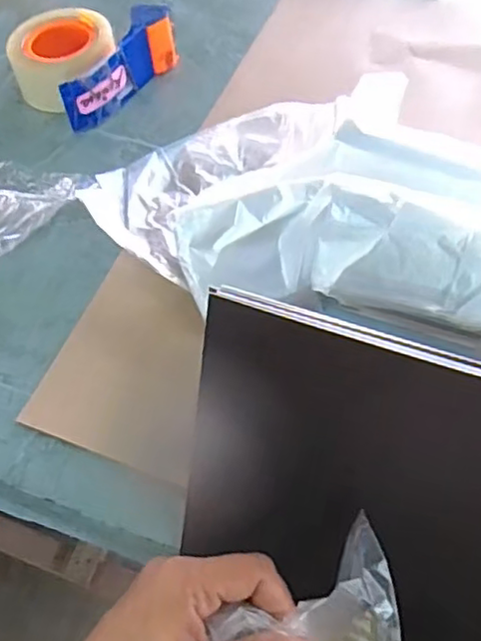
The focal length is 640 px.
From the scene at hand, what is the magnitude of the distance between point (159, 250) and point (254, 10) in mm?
385

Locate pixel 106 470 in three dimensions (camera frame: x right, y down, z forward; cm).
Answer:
(-9.5, 10.6, 45.1)

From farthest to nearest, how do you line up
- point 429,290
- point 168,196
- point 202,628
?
point 168,196
point 429,290
point 202,628

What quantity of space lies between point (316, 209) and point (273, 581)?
0.235 metres

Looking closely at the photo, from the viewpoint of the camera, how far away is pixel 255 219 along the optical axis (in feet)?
1.456

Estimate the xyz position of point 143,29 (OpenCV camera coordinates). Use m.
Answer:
(-0.100, -0.299, 0.651)

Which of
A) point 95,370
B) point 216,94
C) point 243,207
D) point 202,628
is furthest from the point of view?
point 216,94

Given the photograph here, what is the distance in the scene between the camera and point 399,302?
0.415 meters

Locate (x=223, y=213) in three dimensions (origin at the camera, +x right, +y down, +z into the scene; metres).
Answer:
(-0.012, -0.075, 0.448)

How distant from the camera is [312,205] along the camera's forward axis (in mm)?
424

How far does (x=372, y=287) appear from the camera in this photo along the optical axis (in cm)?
41.5

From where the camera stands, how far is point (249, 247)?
454mm

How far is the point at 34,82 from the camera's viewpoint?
2.155 feet

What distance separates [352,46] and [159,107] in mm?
222

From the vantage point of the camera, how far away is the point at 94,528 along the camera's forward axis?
42.1cm

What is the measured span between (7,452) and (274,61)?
49.2 cm

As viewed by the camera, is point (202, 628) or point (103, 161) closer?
point (202, 628)

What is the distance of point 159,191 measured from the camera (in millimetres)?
579

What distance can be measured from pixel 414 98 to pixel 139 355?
14.79 inches

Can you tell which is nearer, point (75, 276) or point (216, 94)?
point (75, 276)

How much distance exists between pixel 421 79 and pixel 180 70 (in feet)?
0.826

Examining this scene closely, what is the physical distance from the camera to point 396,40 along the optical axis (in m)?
0.700

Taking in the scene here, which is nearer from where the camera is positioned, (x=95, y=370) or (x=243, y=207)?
(x=243, y=207)
